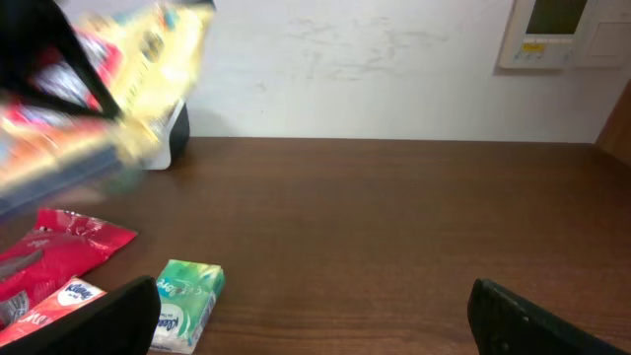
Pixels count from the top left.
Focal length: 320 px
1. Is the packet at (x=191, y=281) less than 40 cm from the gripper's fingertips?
Yep
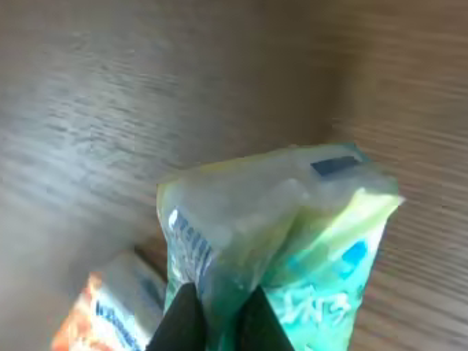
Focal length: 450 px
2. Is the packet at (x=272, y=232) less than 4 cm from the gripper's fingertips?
Yep
